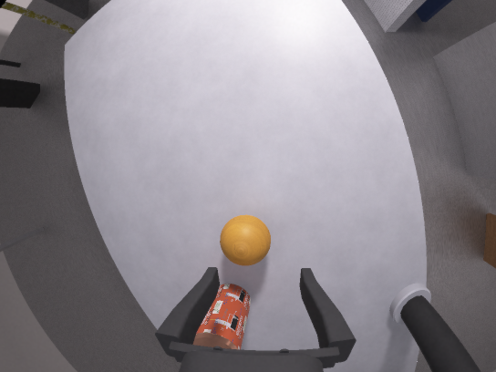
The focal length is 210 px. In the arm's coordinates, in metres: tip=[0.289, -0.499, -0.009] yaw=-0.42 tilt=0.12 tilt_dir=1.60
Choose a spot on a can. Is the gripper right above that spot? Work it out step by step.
Can: at (225, 319)
Where the gripper would land: (266, 242)
Offset right in the image: about -0.050 m
Offset up in the image: about -0.096 m
Image right, in the arm's axes = (cos(yaw), sin(yaw)) = (cos(-0.42), sin(-0.42)) = (0.913, -0.408)
Image up, in the arm's axes = (-sin(yaw), cos(yaw)) = (0.408, 0.913)
Move = offset right * image right + offset up * image up = -0.050 * (0.913, -0.408) + (-0.096) * (0.408, 0.913) = (-0.085, -0.067) m
Goal = tip + move = (0.289, -0.499) + (-0.085, -0.067) = (0.204, -0.566) m
Length of the move = sqrt((-0.085)^2 + (-0.067)^2) = 0.108 m
Lined up (within 0.02 m)? 0.108 >= 0.02, so no
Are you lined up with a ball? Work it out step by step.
Ball: at (245, 240)
Where the gripper would land: (266, 242)
Offset right in the image: about -0.023 m
Offset up in the image: about 0.007 m
Image right, in the arm's axes = (cos(yaw), sin(yaw)) = (cos(-0.42), sin(-0.42)) = (0.913, -0.408)
Image up, in the arm's axes = (-sin(yaw), cos(yaw)) = (0.408, 0.913)
Move = offset right * image right + offset up * image up = -0.023 * (0.913, -0.408) + 0.007 * (0.408, 0.913) = (-0.018, 0.016) m
Goal = tip + move = (0.289, -0.499) + (-0.018, 0.016) = (0.271, -0.483) m
Length of the move = sqrt((-0.018)^2 + 0.016^2) = 0.024 m
Lined up (within 0.02 m)? 0.024 >= 0.02, so no
